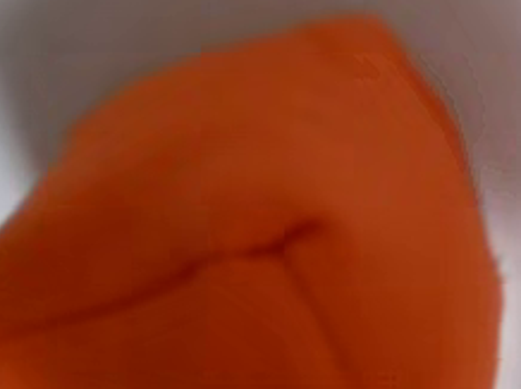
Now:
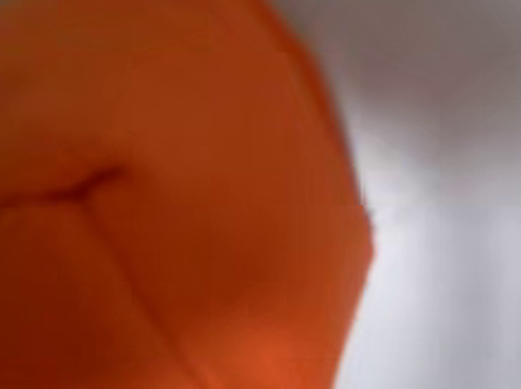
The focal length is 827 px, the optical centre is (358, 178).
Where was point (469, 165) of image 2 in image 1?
out of view
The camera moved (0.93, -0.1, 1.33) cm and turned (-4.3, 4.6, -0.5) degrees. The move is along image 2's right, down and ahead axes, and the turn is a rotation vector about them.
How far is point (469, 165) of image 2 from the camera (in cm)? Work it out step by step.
Same point in image 1: out of view, so can't triangulate
Depth ~ 17.0 cm
